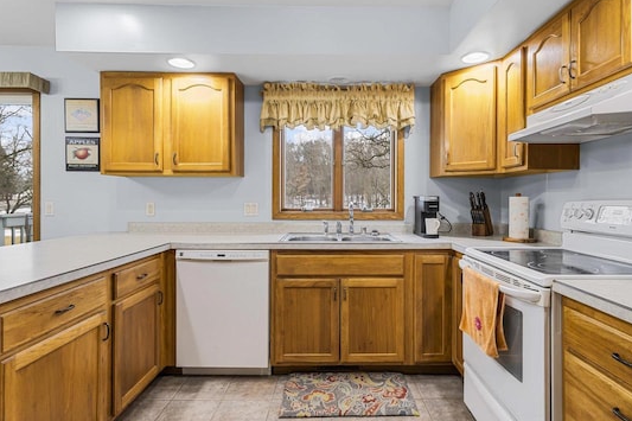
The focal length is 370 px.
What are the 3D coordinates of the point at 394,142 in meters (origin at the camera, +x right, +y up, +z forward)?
(0.65, 0.56, 3.03)

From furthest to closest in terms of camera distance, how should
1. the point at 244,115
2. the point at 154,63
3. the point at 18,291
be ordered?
1. the point at 244,115
2. the point at 154,63
3. the point at 18,291

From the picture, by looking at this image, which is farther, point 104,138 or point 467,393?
point 104,138

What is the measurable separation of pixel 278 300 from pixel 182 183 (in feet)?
4.29

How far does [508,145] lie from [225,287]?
6.57 ft

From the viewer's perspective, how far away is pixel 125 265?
1.98 meters

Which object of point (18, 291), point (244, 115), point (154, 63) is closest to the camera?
point (18, 291)

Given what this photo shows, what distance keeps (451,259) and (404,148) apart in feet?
3.33

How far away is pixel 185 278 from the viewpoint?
2.45m

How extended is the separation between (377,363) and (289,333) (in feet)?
1.99

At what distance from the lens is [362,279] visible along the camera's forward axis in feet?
7.91

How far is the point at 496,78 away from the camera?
235 centimetres

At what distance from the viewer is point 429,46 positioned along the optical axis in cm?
228

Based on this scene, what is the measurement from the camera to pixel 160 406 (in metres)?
2.21

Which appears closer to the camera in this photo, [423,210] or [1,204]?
[423,210]

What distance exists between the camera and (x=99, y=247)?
220cm

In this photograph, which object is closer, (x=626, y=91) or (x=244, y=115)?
(x=626, y=91)

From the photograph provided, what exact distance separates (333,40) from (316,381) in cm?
218

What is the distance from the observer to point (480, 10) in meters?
1.82

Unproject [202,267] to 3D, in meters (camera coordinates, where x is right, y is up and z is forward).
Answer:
(-0.73, -0.36, 2.44)

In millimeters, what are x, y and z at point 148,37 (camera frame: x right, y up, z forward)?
(-1042, 1086, 2340)

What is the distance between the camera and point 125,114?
8.83ft

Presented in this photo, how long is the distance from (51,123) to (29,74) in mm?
383
